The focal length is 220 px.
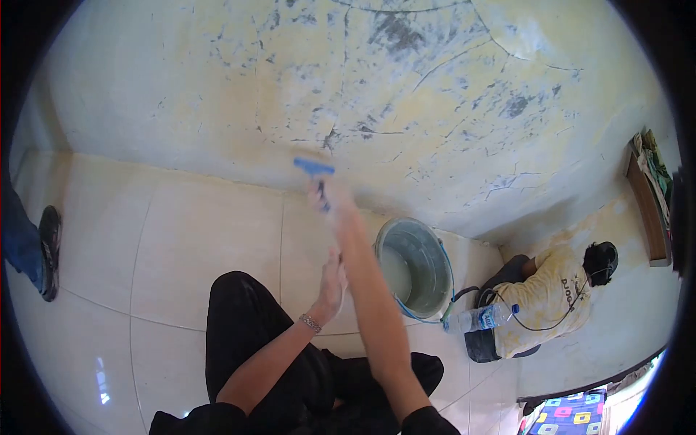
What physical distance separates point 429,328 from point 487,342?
11.94 inches

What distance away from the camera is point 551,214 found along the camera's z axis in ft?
2.721

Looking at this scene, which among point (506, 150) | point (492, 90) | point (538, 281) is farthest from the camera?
point (538, 281)

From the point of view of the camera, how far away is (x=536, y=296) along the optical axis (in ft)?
1.977

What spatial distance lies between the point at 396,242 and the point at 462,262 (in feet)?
1.827

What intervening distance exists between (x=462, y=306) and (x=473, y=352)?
23.1 cm

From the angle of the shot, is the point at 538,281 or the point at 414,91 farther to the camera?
the point at 538,281

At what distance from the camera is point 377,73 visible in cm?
33.2

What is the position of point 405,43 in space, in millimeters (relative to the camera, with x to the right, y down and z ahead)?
(100, -298, 273)

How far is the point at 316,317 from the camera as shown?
0.341m

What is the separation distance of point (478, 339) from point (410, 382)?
74.0 centimetres

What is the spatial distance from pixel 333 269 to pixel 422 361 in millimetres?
369

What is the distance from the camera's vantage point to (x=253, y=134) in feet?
1.454

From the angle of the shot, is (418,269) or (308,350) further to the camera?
(418,269)

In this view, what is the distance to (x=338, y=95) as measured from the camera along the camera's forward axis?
38.0cm

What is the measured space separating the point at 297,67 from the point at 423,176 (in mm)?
462

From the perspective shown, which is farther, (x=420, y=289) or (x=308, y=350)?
(x=420, y=289)

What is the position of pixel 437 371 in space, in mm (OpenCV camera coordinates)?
(240, 387, 449)

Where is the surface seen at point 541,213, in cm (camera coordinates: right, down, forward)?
(101.8, -4.9, 82.3)

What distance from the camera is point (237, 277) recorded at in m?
0.340

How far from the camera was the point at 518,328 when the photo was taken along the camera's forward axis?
0.617 metres

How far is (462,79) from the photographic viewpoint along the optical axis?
0.327 metres

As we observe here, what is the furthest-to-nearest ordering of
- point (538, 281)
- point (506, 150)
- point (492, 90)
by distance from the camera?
1. point (538, 281)
2. point (506, 150)
3. point (492, 90)
